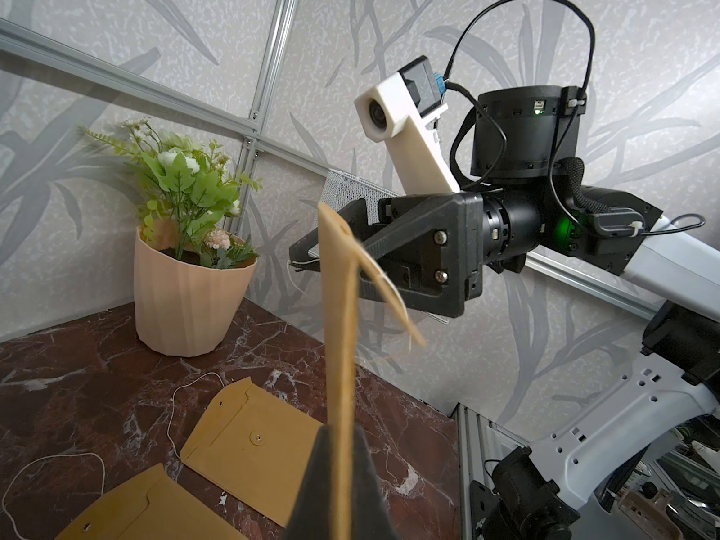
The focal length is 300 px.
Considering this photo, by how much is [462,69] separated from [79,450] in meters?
0.861

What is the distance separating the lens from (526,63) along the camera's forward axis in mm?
612

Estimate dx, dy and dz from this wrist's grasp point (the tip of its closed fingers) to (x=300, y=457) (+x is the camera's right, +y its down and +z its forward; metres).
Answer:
(-0.085, 0.216, 0.359)

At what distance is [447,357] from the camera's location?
29.47 inches

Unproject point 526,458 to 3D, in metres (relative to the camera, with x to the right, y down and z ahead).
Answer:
(0.224, 0.240, 0.428)

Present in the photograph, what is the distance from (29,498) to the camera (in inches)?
11.28

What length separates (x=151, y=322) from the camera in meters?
0.484

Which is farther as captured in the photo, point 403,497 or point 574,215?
point 403,497

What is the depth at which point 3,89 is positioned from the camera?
13.63 inches

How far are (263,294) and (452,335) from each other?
523mm

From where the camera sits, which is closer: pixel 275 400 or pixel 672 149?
pixel 275 400

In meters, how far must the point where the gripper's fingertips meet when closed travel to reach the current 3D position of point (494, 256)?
0.197

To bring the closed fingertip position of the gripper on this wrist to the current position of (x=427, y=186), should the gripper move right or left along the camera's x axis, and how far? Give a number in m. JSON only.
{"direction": "right", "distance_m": 0.054}

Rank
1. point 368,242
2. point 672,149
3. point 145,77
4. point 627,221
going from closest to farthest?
point 368,242
point 627,221
point 145,77
point 672,149

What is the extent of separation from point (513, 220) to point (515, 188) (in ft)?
0.098

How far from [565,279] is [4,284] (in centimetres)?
96.6

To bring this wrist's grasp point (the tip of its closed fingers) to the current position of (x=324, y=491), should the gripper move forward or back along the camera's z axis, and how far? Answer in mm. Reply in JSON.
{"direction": "back", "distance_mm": 28}

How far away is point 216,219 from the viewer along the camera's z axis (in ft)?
1.733

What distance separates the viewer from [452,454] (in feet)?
1.957

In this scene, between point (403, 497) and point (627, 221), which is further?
point (403, 497)

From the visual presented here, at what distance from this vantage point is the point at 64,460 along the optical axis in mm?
325

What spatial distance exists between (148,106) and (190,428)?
513 mm

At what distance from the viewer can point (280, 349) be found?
662 mm

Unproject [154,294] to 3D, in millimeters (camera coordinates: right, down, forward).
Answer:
(-327, 36, 459)

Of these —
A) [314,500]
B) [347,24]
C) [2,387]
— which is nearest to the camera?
[314,500]

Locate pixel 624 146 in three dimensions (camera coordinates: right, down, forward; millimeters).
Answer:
(488, -215, 594)

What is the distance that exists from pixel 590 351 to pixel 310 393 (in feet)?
1.926
